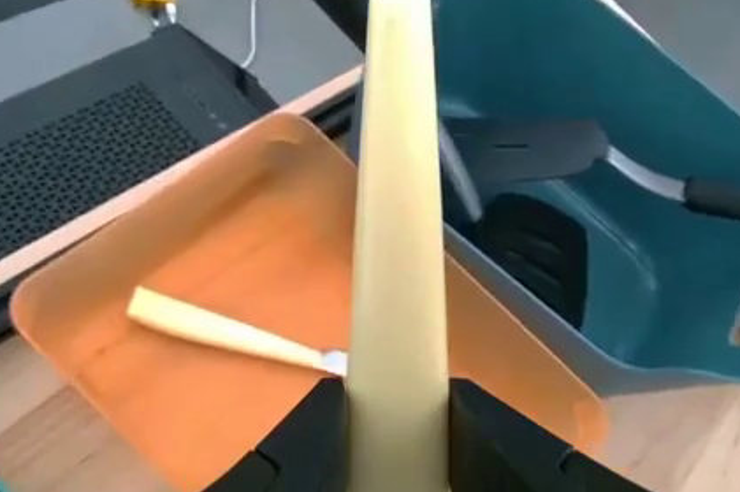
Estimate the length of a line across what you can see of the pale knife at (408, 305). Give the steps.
True span ≈ 1.8 cm
Opposite edges: (351, 305), (445, 306)
Span in the image = sqrt((445 - 351)^2 + (306 - 305)^2) = 94 px
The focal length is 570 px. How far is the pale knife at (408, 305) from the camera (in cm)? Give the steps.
Depth = focal length * true span / span in the image = 570 * 1.8 / 94 = 10.9 cm
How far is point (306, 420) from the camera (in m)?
0.085
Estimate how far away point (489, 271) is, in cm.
31.1
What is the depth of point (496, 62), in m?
0.397
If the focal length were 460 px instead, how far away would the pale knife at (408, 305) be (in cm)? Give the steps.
Depth = focal length * true span / span in the image = 460 * 1.8 / 94 = 8.8 cm
